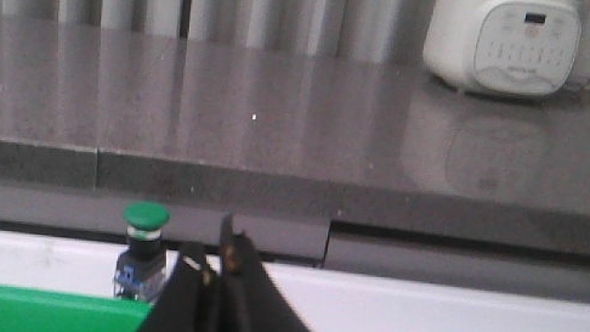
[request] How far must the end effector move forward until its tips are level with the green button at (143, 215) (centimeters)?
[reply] 32.6
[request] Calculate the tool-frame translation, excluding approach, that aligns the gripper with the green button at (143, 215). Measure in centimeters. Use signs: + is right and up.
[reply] (-5.6, -16.8)
